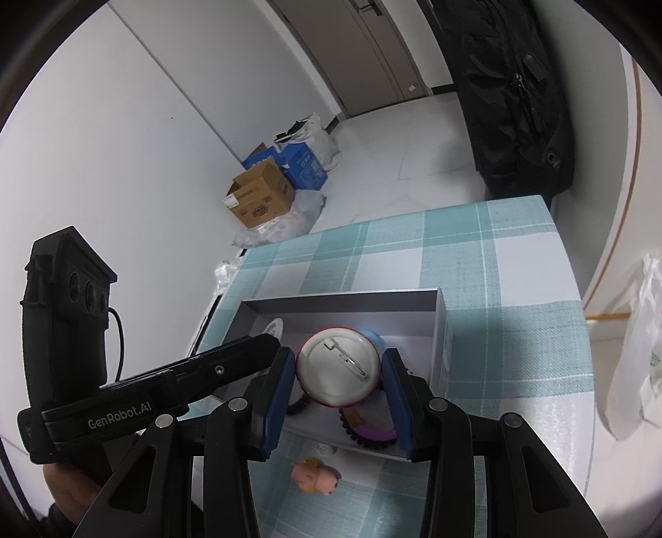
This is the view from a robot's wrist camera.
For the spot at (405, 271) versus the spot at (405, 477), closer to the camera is the spot at (405, 477).
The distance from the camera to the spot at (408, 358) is 18.0 centimeters.
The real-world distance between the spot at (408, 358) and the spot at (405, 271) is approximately 9.0 centimeters.
